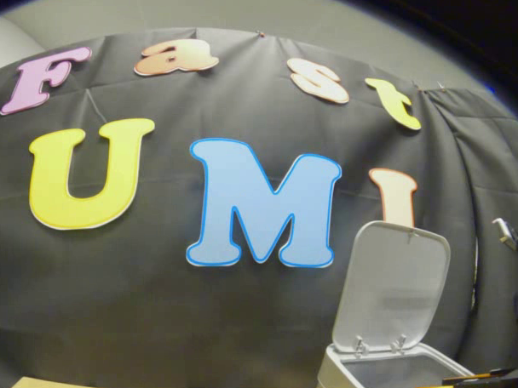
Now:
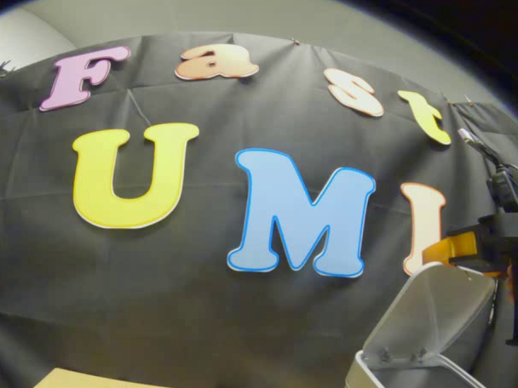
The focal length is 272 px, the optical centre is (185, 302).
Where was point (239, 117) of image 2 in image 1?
[197, 110]
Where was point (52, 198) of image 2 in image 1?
[10, 202]
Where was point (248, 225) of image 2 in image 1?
[206, 218]
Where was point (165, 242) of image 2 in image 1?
[123, 241]
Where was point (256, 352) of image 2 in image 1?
[224, 351]
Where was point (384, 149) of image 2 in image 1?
[350, 135]
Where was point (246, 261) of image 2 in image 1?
[207, 256]
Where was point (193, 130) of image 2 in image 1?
[149, 125]
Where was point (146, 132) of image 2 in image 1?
[101, 129]
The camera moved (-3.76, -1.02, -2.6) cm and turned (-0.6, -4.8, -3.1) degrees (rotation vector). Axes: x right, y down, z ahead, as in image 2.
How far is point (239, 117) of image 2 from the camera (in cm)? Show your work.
In image 1: (197, 110)
Lens distortion: too large to triangulate
Depth by eye ≈ 51.7 cm
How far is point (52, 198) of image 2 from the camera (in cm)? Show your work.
In image 1: (10, 202)
Lens distortion: too large to triangulate
Depth by eye ≈ 60.5 cm
